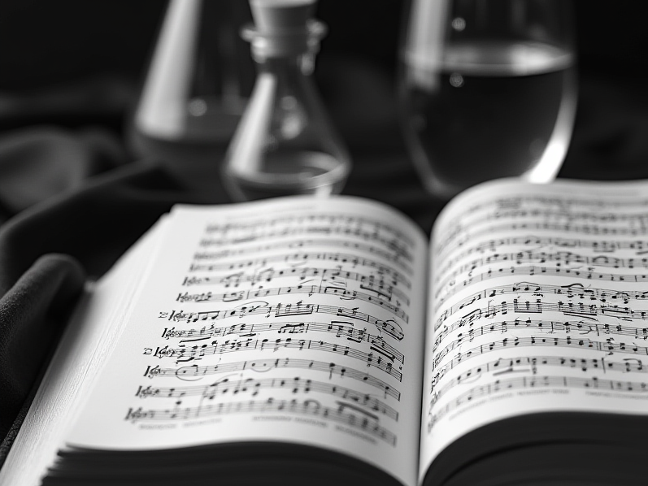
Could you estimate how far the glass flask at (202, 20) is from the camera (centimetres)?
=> 89.8 cm
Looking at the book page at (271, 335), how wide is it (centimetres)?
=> 13.6 cm
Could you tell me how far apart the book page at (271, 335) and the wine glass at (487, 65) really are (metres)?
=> 0.234 m
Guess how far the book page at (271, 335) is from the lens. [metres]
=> 0.652 m
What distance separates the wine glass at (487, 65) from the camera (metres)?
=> 0.825 m
